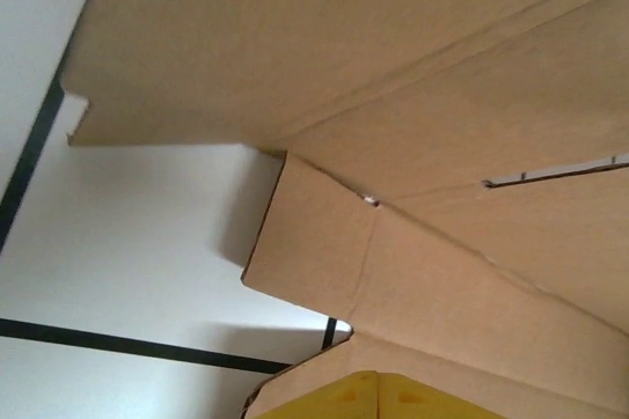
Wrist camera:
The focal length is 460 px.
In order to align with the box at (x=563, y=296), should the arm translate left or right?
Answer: The box at (x=563, y=296)? right.
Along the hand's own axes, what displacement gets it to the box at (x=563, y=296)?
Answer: Move 10.7 cm right, 7.4 cm down and 14.3 cm forward.
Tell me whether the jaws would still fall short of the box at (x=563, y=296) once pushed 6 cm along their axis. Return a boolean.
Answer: true
